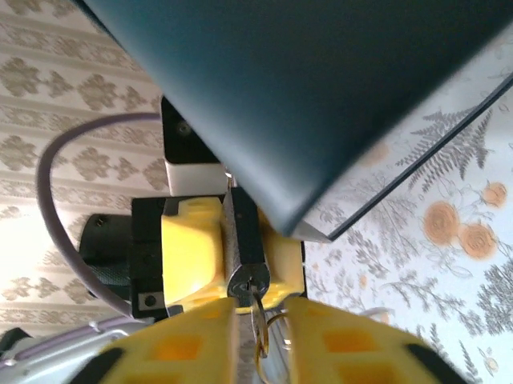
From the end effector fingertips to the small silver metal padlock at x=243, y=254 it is 2 centimetres.
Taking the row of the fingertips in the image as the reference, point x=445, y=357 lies below it.
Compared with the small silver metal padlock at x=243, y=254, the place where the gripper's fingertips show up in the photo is lower.
